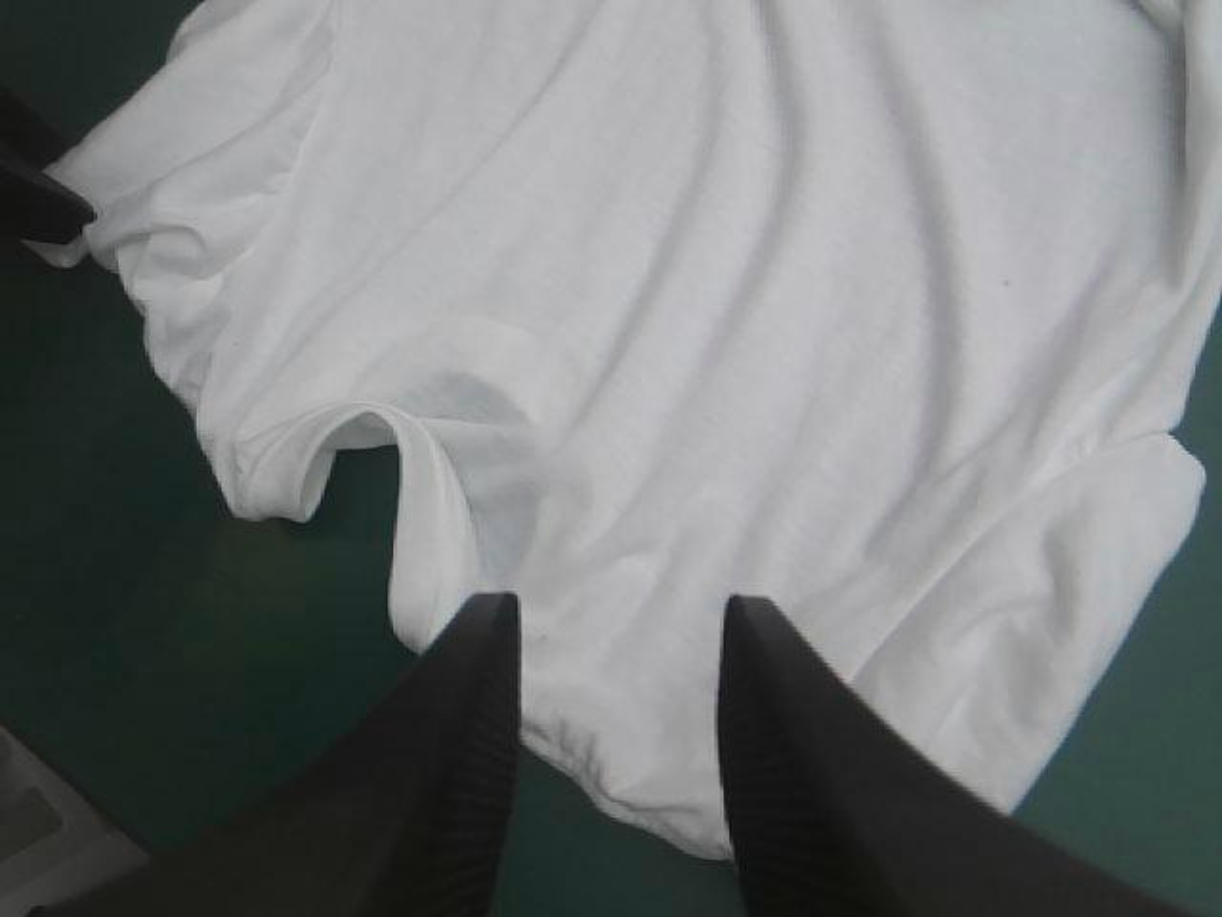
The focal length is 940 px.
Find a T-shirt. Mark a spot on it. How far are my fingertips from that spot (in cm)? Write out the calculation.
Where the fingertips would meet: pixel (619, 662), depth ≈ 12.2 cm
T-shirt: pixel (808, 304), depth ≈ 35.2 cm
Forward = object depth − fingertip depth = 35.2 − 12.2 = 23.0 cm
Right of the fingertips ≈ 7.3 cm
Down from the fingertips ≈ -7.3 cm
Straight-line distance = √(forward² + right² + down²) = √(23.0² + 7.3² + (-7.3)²) = 25.2 cm
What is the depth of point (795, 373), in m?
0.35
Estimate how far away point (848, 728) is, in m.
0.09
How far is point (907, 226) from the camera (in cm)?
34.9
